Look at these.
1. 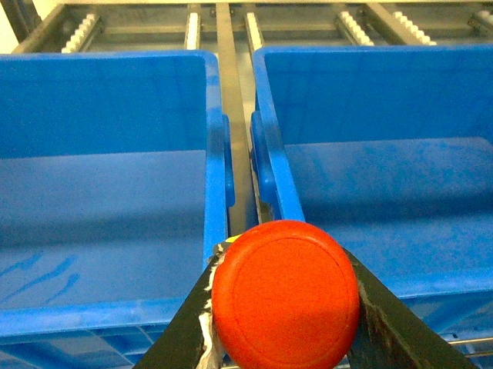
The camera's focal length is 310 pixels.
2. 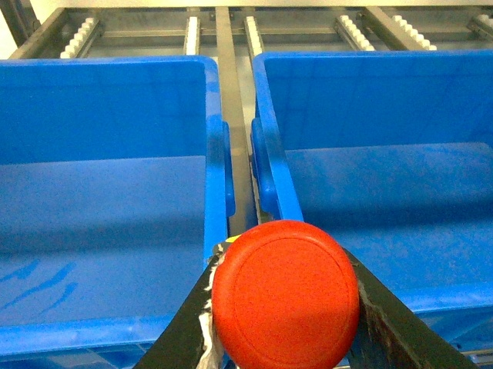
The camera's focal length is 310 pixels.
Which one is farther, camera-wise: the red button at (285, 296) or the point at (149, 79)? The point at (149, 79)
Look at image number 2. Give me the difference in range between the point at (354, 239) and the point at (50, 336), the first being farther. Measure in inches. 9.6 inches
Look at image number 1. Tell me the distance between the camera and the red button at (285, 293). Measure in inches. 2.8 inches
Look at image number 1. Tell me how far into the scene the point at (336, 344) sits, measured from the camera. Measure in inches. 2.8 inches
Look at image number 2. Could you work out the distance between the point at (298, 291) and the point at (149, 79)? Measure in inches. 14.7 inches
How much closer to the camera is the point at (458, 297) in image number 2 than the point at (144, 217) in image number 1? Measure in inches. 8.9 inches
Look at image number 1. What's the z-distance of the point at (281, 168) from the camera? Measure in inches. 9.9 inches
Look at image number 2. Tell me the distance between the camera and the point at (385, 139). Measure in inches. 19.7 inches
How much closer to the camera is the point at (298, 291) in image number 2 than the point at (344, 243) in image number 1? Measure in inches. 12.9 inches
